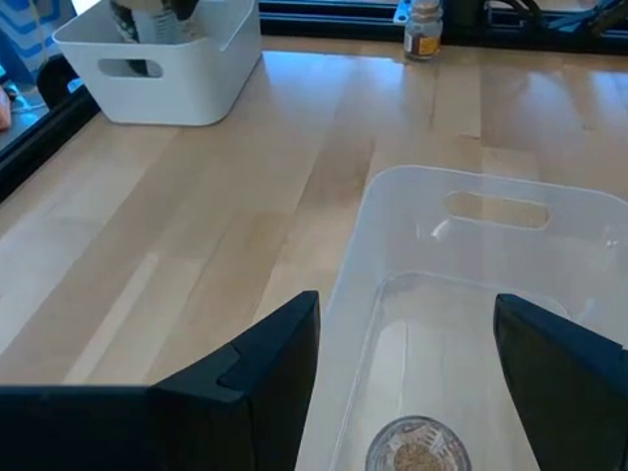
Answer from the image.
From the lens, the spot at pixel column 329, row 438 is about 21 centimeters away.
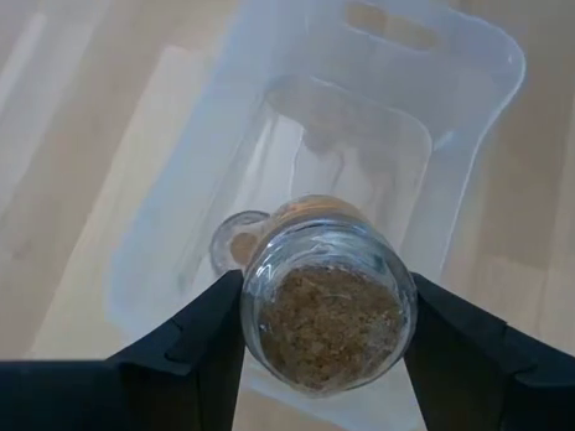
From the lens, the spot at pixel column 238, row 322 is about 9 centimeters away.
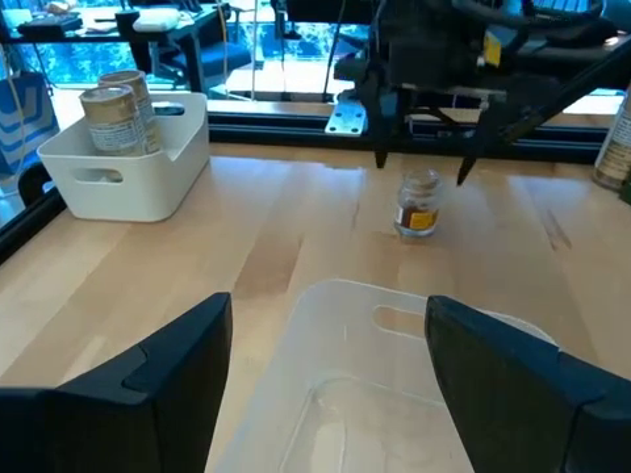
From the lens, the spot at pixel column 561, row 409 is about 6 centimeters away.
